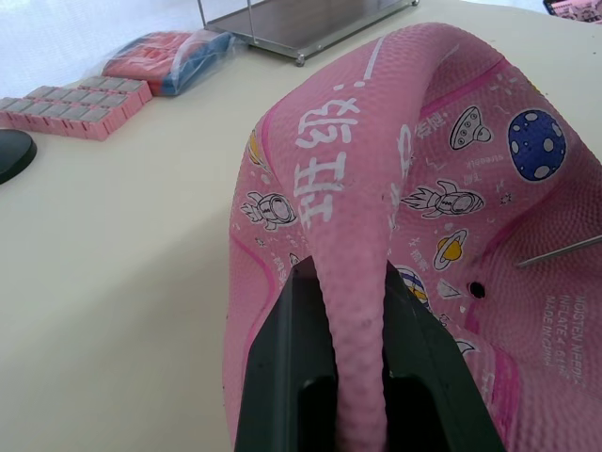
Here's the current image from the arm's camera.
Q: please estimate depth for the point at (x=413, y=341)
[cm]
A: About 6.1 centimeters
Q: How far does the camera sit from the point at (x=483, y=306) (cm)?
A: About 16.3 centimeters
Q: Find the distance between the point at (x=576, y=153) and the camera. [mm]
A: About 139 millimeters
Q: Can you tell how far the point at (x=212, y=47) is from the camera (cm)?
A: About 46.8 centimeters
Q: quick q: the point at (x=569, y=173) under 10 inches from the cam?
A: Yes
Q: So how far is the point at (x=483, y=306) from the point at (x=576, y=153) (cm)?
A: About 7.1 centimeters
